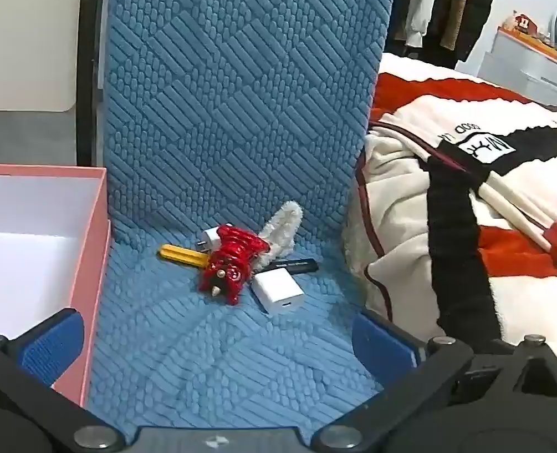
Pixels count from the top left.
Q1. How much deeper does point x=441, y=75 sit in the image than point x=316, y=130? Reply in plain English.
A1. The camera's distance to point x=441, y=75 is greater than its distance to point x=316, y=130 by 295mm.

Q2. In this photo, does point x=306, y=161 lie less than 1400mm from the point the shot was taken from? True or false?
A2. True.

Q3. Range to point x=79, y=135? Reply in plain English.
A3. The distance from the camera to point x=79, y=135 is 490mm.

